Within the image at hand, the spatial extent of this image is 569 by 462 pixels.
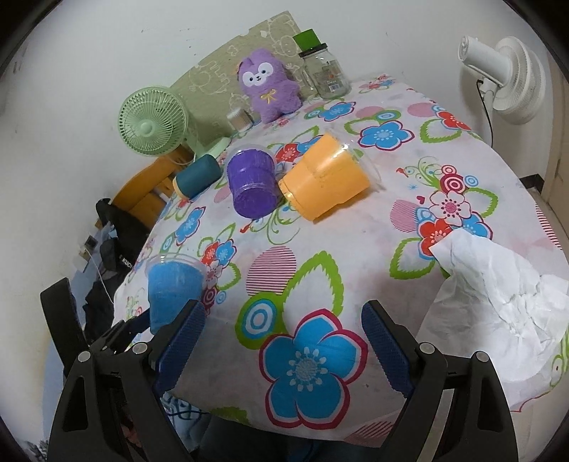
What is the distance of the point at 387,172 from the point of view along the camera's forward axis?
0.211 metres

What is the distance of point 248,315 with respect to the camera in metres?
0.198

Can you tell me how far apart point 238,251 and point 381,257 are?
0.168 meters

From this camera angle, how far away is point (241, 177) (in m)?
0.253

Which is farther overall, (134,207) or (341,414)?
(134,207)

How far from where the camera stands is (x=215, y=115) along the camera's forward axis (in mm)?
621

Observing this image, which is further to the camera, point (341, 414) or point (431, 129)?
point (431, 129)

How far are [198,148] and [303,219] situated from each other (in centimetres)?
54.2

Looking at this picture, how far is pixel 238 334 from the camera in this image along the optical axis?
0.623 feet

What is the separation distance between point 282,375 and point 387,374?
9.5 cm

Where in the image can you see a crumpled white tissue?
[498,284]

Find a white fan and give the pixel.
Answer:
(505, 81)

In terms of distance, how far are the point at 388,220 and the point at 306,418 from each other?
173 millimetres

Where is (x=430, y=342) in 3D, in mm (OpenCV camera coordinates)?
(94, 63, 106)

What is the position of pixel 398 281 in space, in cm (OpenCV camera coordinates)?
(8.5, 2.9, 14.4)

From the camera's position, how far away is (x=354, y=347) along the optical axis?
13.3 cm

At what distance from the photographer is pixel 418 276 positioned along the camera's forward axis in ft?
0.450

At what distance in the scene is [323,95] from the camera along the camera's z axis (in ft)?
1.429

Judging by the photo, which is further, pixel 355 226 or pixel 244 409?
pixel 355 226
